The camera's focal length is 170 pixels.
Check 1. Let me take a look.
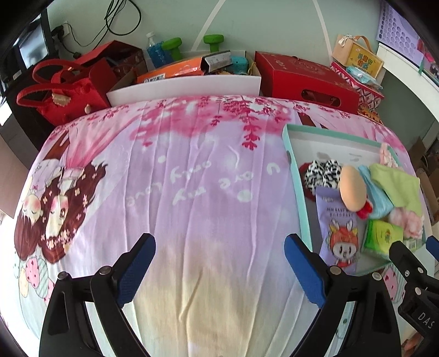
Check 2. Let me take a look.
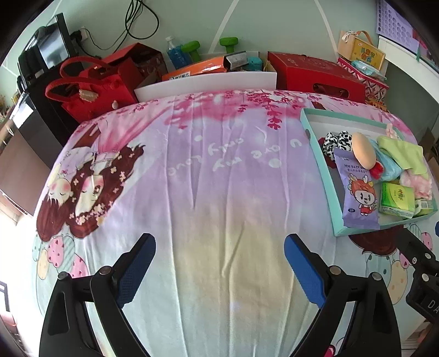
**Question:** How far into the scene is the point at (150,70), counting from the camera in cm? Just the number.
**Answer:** 47.3

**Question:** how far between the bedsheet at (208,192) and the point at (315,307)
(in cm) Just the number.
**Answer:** 19.1

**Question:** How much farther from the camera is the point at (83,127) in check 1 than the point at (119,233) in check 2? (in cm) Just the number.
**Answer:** 11.3

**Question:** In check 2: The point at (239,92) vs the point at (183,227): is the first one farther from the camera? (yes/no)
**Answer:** yes

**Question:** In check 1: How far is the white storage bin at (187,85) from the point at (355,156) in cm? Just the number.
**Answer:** 39.5

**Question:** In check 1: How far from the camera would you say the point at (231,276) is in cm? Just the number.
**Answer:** 15.9

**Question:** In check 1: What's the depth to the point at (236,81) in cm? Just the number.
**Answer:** 33.4

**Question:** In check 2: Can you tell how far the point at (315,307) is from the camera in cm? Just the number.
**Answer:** 12.5

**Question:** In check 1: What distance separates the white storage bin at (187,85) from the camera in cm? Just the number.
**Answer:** 34.0

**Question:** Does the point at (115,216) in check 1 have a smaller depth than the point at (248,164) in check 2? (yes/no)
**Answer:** yes

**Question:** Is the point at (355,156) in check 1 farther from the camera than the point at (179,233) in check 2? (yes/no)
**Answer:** yes

